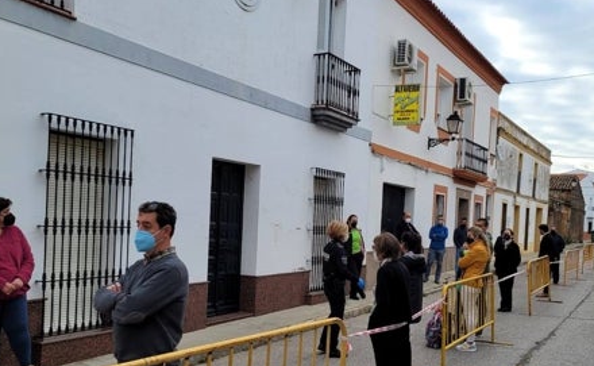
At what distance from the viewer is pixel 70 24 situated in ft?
21.0

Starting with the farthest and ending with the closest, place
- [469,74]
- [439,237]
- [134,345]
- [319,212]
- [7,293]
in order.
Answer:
[469,74]
[439,237]
[319,212]
[7,293]
[134,345]

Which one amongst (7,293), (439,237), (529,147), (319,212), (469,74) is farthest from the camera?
(529,147)

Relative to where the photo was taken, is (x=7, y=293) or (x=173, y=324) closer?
(x=173, y=324)

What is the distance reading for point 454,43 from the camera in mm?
17979

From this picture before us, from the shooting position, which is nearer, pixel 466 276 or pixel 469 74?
pixel 466 276

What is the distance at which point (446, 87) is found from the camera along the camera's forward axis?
17847 millimetres

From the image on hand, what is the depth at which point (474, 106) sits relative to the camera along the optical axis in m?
20.1

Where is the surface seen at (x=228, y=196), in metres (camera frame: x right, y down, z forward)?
(-1.01, 0.20, 9.34)

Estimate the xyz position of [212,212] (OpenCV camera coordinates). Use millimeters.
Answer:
(-1203, 426, 8956)

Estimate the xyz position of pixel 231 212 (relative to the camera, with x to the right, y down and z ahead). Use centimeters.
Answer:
(-98, 45, 943)

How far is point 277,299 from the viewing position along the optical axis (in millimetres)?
10065

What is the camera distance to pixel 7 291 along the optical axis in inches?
213

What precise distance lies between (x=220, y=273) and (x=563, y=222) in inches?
1381

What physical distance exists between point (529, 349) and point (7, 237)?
6.36 metres

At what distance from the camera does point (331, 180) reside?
11.8 metres

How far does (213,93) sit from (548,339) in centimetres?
588

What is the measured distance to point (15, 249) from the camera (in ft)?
18.5

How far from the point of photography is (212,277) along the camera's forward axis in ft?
29.8

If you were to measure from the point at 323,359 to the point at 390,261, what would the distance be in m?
2.49

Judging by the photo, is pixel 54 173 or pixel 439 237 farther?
pixel 439 237

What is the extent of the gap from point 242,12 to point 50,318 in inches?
193

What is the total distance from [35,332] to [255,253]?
389 cm
